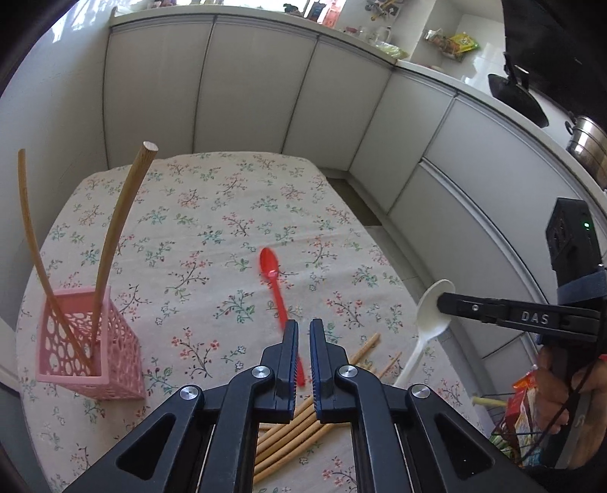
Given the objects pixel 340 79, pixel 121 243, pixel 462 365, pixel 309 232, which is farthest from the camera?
pixel 340 79

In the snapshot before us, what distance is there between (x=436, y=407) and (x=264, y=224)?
1.201 ft

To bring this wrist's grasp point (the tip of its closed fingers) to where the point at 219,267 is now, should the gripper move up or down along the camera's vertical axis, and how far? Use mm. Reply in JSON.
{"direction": "up", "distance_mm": 34}

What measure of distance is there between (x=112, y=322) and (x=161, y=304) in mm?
108

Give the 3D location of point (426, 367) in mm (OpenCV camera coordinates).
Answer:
(181, 149, 291)

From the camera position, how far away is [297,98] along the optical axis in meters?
0.79

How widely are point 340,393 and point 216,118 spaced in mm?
990

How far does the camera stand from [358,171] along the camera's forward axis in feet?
3.77

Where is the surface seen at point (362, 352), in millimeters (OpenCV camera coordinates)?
(72, 108, 277)

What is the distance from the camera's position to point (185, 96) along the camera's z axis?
0.61 metres

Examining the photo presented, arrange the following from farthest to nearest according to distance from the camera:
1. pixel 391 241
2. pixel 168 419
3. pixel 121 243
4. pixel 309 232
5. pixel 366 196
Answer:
pixel 366 196 > pixel 391 241 > pixel 309 232 > pixel 121 243 > pixel 168 419

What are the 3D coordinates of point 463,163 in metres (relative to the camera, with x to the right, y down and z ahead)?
(0.549, -0.358, 0.619)

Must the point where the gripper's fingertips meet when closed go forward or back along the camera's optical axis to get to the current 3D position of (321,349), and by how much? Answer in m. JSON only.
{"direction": "back", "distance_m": 0.042}

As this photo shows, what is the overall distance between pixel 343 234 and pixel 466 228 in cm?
54.7

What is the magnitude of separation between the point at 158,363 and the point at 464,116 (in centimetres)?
102.2

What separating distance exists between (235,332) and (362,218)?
0.97 m

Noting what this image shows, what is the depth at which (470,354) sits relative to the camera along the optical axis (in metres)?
0.68

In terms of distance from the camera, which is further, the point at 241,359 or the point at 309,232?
the point at 309,232

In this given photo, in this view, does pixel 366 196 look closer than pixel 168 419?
No

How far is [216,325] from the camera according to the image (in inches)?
9.77

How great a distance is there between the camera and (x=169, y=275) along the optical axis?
0.27 meters

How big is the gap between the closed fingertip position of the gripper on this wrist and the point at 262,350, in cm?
14.0

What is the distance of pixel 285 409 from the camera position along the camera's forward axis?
6.2 cm

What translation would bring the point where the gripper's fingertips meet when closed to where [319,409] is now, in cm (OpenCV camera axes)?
(0.5, 0.8, -6.9)

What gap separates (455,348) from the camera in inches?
28.76

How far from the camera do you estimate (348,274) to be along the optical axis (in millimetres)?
356

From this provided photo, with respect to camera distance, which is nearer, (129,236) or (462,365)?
(129,236)
